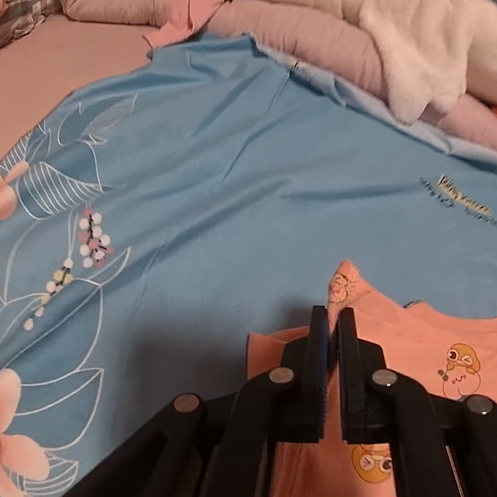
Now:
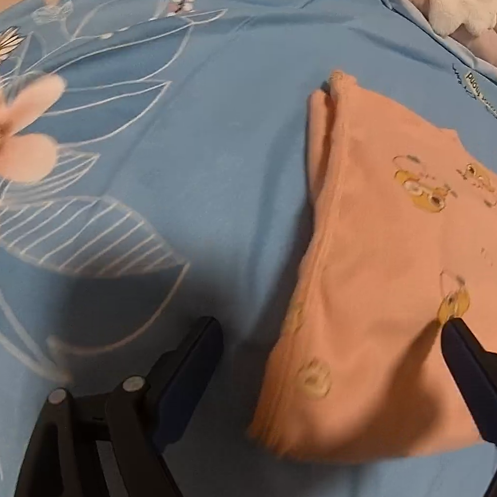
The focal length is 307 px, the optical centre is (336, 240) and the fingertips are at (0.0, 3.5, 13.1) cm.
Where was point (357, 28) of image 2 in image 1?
[293, 192]
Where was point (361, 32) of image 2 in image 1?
[300, 196]
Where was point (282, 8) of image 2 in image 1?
[201, 191]
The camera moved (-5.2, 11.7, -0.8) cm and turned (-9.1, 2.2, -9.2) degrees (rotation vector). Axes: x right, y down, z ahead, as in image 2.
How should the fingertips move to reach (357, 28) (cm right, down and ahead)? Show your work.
Same point in image 1: (293, 192)
Lens distortion: too large to triangulate
Depth: about 23.8 cm
Right of the camera: about 1.9 cm
Down from the camera: about -20.0 cm
From the fingertips = (right, down, depth) - fingertips = (1.9, -20.0, 23.8) - (0.0, 3.5, 13.1) = (1.9, -23.5, 10.7) cm
Would the fingertips close on that exact spot? no
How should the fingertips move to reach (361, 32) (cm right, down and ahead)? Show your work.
Same point in image 1: (300, 196)
Lens distortion: too large to triangulate
Depth: about 24.1 cm
Right of the camera: about 2.4 cm
Down from the camera: about -19.7 cm
From the fingertips = (right, down, depth) - fingertips = (2.4, -19.7, 24.1) - (0.0, 3.5, 13.1) = (2.4, -23.2, 11.0) cm
Would the fingertips close on that exact spot? no
